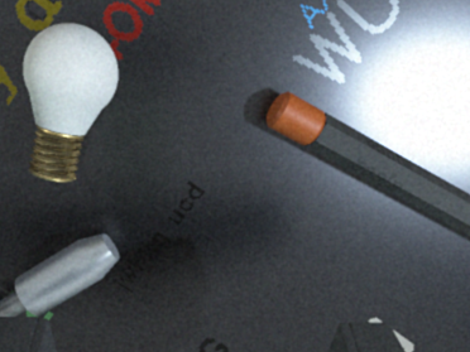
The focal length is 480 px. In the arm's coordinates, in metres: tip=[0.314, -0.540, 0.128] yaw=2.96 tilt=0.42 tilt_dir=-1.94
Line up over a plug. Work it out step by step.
Plug: at (39, 289)
Going straight down, the gripper lands at: (177, 267)
Gap right in the image: about -0.038 m
Gap up in the image: about 0.000 m
Image right, in the arm's axes = (cos(yaw), sin(yaw)) = (cos(2.96), sin(2.96)) = (-0.984, 0.181)
Image up, in the arm's axes = (-sin(yaw), cos(yaw)) = (-0.181, -0.984)
Move = gap right * image right + gap up * image up = -0.038 * (-0.984, 0.181) + 0.000 * (-0.181, -0.984) = (0.037, -0.007) m
Target = tip + move = (0.314, -0.540) + (0.037, -0.007) = (0.351, -0.547) m
Length of the move = sqrt(0.037^2 + (-0.007)^2) = 0.038 m
Already lined up (within 0.02 m)? 0.038 >= 0.02, so no
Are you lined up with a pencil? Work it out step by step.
Pencil: at (428, 192)
Going straight down, the gripper lands at: (177, 267)
Gap right in the image: about 0.068 m
Gap up in the image: about 0.025 m
Image right, in the arm's axes = (cos(yaw), sin(yaw)) = (cos(2.96), sin(2.96)) = (-0.984, 0.181)
Image up, in the arm's axes = (-sin(yaw), cos(yaw)) = (-0.181, -0.984)
Move = gap right * image right + gap up * image up = 0.068 * (-0.984, 0.181) + 0.025 * (-0.181, -0.984) = (-0.071, -0.012) m
Target = tip + move = (0.314, -0.540) + (-0.071, -0.012) = (0.243, -0.552) m
Length of the move = sqrt((-0.071)^2 + (-0.012)^2) = 0.072 m
Lined up (within 0.02 m)? 0.072 >= 0.02, so no
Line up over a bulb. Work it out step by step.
Bulb: at (66, 93)
Going straight down, the gripper lands at: (177, 267)
Gap right in the image: about -0.027 m
Gap up in the image: about 0.052 m
Image right, in the arm's axes = (cos(yaw), sin(yaw)) = (cos(2.96), sin(2.96)) = (-0.984, 0.181)
Image up, in the arm's axes = (-sin(yaw), cos(yaw)) = (-0.181, -0.984)
Move = gap right * image right + gap up * image up = -0.027 * (-0.984, 0.181) + 0.052 * (-0.181, -0.984) = (0.017, -0.056) m
Target = tip + move = (0.314, -0.540) + (0.017, -0.056) = (0.331, -0.596) m
Length of the move = sqrt(0.017^2 + (-0.056)^2) = 0.059 m
Already lined up (within 0.02 m)? 0.059 >= 0.02, so no
